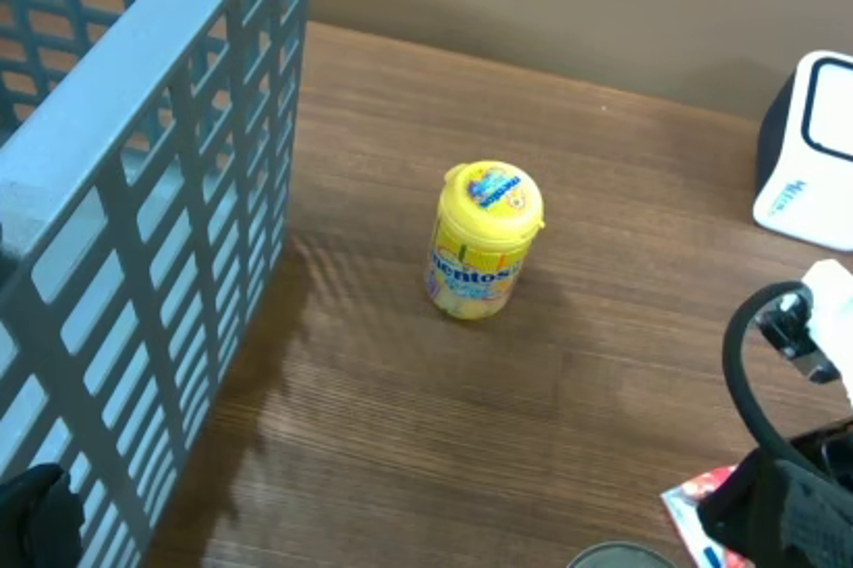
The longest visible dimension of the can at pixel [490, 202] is 3.8 in.
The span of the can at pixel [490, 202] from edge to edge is 2.0 in.
